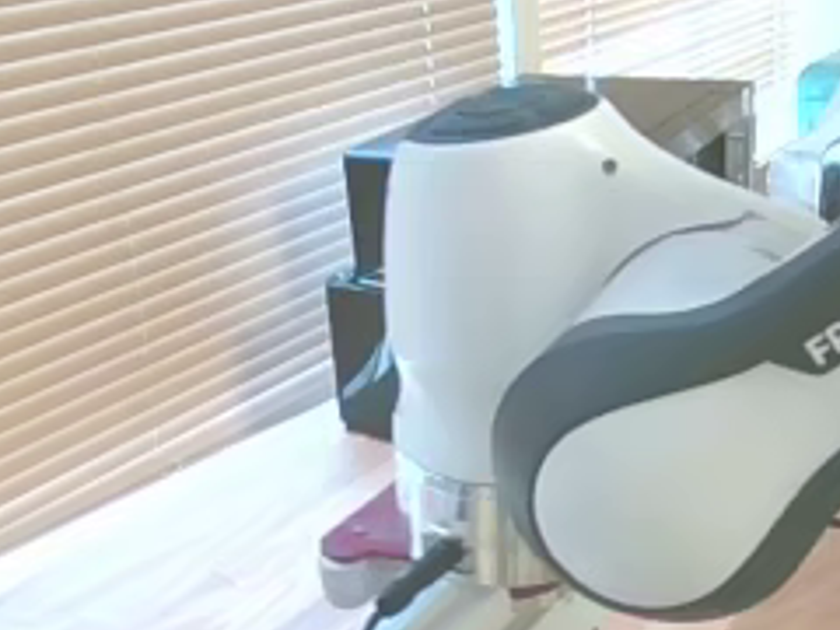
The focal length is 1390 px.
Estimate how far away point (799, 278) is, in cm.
36.6
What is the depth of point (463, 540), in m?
0.529
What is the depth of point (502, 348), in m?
0.482
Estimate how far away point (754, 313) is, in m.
0.371
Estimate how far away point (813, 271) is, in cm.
36.3
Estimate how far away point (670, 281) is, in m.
0.429
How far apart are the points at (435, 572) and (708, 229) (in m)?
0.164
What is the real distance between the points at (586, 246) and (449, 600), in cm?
14.7
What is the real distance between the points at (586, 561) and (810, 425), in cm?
7.8
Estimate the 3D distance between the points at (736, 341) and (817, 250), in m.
0.033
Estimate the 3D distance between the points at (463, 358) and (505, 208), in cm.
5.7
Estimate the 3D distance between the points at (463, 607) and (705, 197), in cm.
17.7
